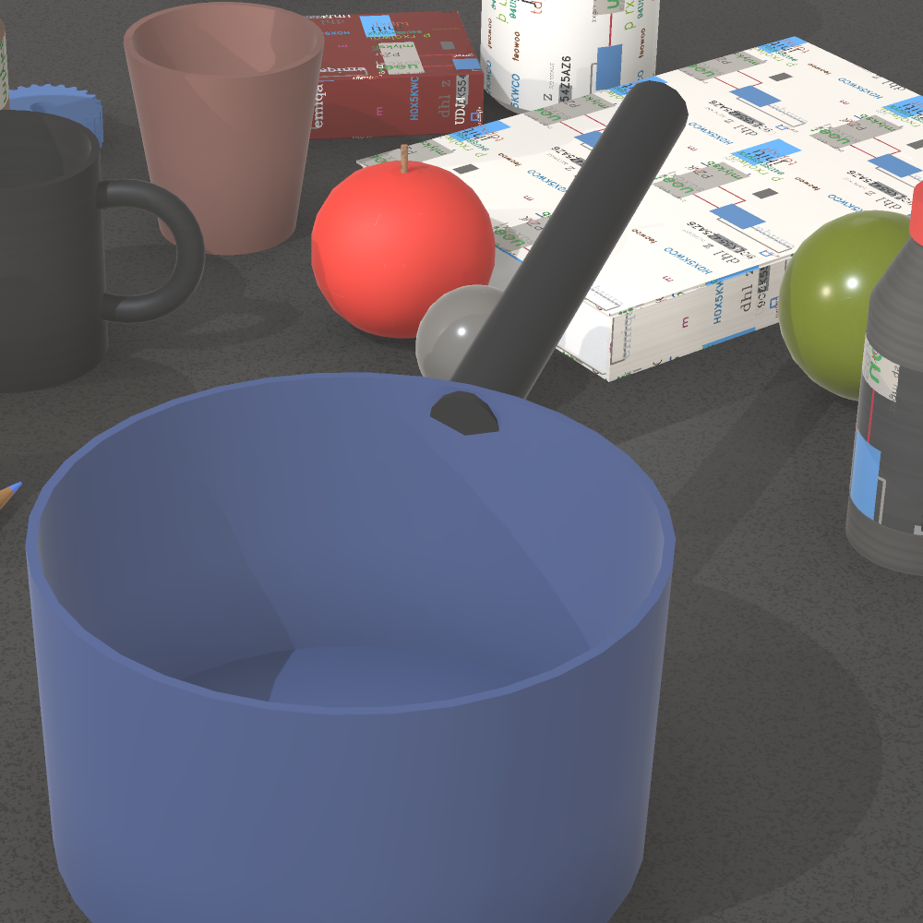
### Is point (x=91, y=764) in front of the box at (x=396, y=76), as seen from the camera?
Yes.

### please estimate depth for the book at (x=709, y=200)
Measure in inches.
Approx. 43.6 inches.

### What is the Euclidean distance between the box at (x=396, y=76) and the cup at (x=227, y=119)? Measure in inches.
Approx. 5.5 inches.

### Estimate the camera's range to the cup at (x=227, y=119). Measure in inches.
Approx. 42.5 inches.

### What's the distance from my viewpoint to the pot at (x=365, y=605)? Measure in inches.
Approx. 34.5 inches.

